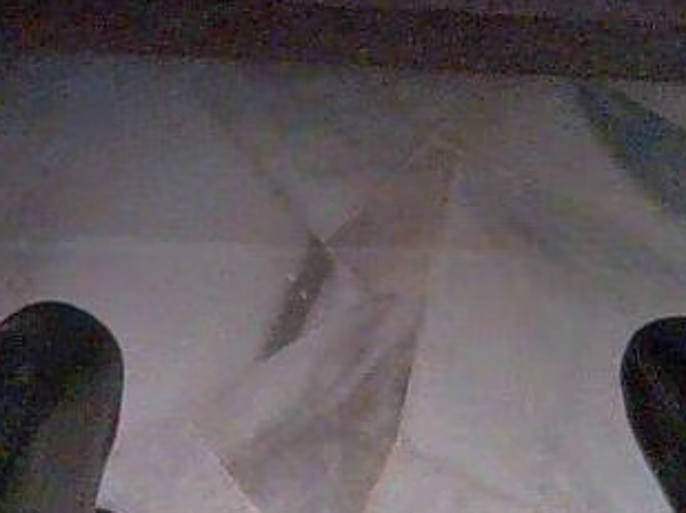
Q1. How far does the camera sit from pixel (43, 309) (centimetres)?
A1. 9.3

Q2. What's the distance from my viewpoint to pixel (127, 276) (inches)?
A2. 25.2

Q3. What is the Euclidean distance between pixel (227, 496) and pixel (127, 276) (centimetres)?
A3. 17.2

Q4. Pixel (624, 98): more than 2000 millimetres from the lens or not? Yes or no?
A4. No.

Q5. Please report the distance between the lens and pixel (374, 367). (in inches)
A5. 25.8

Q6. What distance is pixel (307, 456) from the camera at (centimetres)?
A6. 63.1

